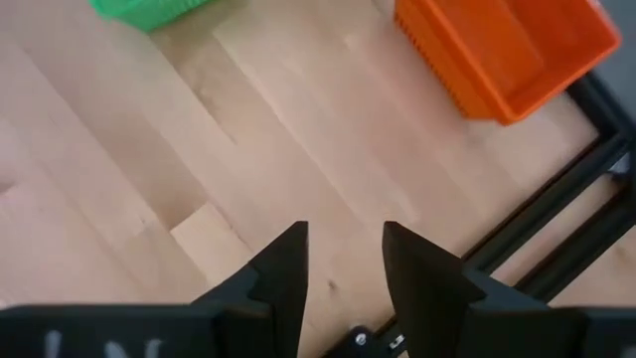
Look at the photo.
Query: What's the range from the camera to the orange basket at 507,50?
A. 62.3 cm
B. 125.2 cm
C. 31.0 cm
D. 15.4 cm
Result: C
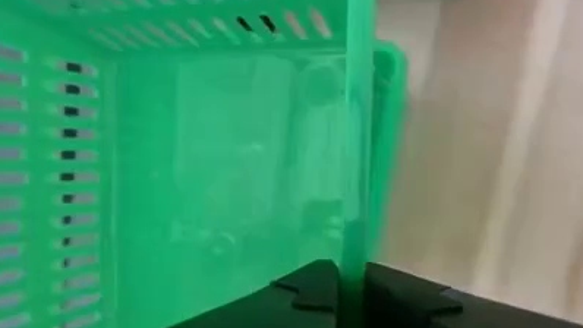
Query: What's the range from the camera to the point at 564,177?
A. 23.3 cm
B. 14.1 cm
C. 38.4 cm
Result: A
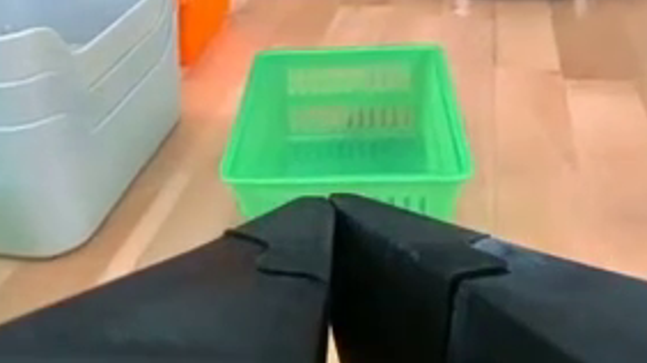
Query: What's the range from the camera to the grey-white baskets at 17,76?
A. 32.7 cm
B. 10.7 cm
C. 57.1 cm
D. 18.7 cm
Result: A
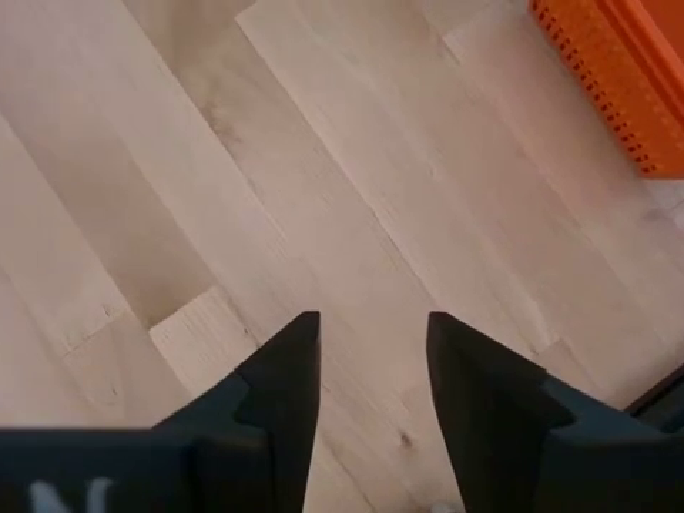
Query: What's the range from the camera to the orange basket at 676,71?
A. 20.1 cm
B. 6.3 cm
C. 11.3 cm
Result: A
